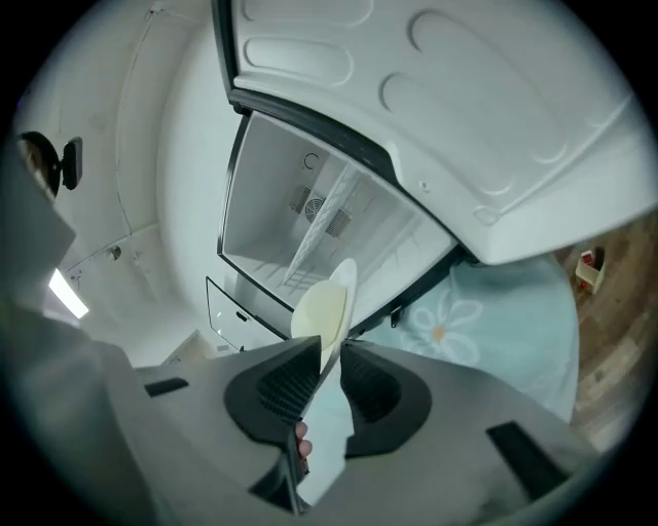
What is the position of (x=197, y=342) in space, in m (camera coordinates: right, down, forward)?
(-2.850, 1.749, 2.522)

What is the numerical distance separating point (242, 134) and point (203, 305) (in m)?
2.522

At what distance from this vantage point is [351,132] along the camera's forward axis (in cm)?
13.2

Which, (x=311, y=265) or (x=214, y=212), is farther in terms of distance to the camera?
(x=214, y=212)

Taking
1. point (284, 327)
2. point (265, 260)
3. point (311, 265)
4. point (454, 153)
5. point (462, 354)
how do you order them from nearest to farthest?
point (454, 153) → point (462, 354) → point (265, 260) → point (311, 265) → point (284, 327)

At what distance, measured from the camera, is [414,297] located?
282mm

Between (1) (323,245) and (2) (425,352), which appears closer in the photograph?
(2) (425,352)

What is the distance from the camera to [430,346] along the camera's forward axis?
0.191 metres

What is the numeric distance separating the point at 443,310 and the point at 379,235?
27.7cm

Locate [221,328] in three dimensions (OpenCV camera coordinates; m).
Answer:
(-1.314, 0.808, 1.575)

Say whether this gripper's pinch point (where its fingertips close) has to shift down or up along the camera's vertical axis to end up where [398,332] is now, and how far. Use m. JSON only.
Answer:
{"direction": "down", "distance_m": 0.083}

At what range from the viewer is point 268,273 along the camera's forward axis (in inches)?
16.83

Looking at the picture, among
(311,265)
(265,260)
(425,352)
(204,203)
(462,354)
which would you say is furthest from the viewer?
(204,203)

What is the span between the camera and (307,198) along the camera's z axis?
44.9 centimetres

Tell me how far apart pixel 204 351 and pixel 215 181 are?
375.2 cm

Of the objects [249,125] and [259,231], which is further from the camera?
[259,231]

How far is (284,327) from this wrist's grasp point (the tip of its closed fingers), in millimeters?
1633

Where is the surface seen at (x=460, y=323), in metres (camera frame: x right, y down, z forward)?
(0.178, 0.084, 0.168)

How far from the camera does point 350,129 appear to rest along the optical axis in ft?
0.428

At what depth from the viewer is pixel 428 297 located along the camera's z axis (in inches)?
10.27

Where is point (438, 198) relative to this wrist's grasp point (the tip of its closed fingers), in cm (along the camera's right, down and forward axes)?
(9.8, -10.6, 0.3)

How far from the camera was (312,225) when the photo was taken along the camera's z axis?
0.305 metres

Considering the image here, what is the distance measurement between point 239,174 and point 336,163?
9.66 inches

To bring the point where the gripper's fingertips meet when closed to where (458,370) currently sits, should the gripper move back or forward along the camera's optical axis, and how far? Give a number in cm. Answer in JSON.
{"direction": "back", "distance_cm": 5.8}

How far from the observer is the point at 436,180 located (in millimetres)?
113

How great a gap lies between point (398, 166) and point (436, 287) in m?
0.239

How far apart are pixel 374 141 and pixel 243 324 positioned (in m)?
1.568
